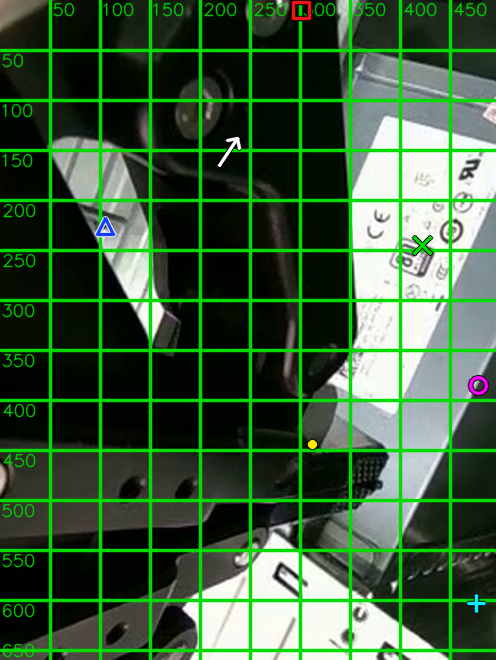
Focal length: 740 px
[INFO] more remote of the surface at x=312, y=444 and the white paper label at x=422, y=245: The white paper label at x=422, y=245.
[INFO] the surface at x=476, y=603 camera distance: 26.1 centimetres.
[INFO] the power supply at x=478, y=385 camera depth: 19.4 centimetres.
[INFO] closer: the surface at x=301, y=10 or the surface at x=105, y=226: The surface at x=301, y=10.
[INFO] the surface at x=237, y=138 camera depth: 8.2 centimetres.
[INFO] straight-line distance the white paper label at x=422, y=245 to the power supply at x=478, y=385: 4.3 centimetres.
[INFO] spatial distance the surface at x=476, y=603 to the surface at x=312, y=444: 17.0 centimetres.
